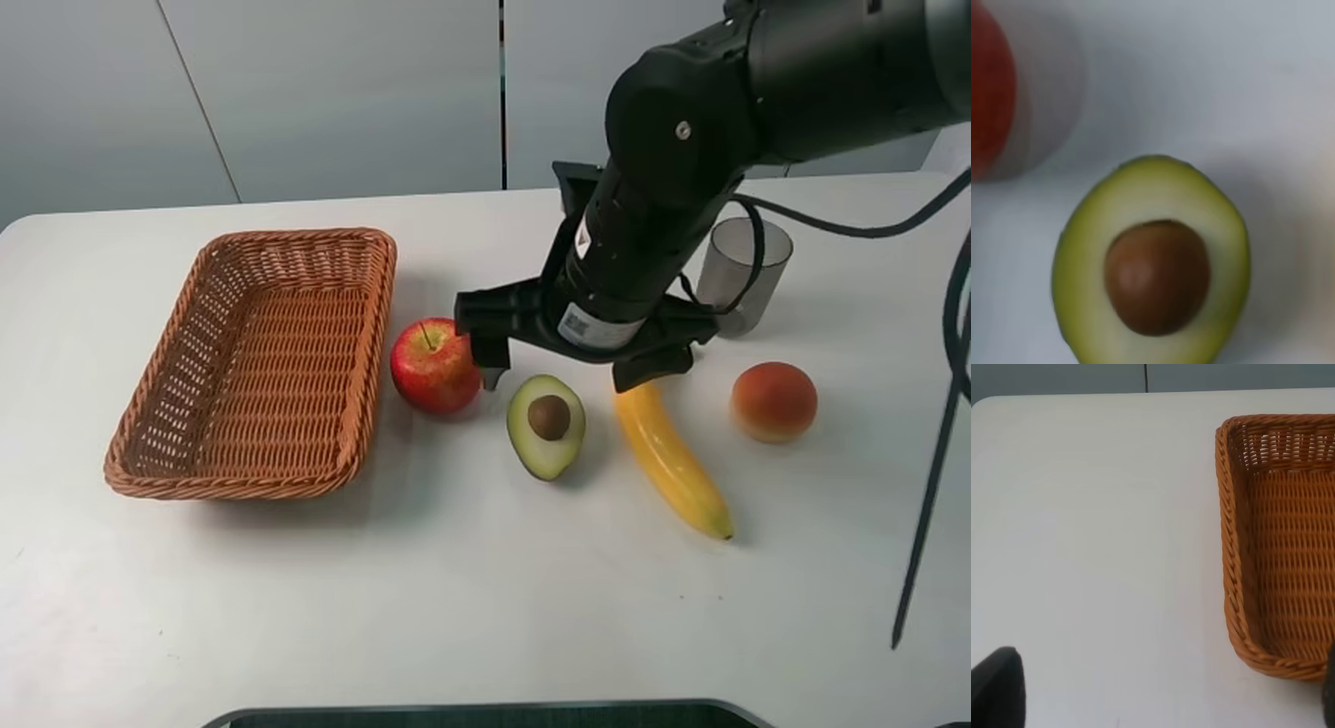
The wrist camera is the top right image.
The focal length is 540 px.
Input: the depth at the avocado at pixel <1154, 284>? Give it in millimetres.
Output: ~162 millimetres
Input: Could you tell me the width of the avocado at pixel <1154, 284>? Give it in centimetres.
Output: ~7.3 centimetres
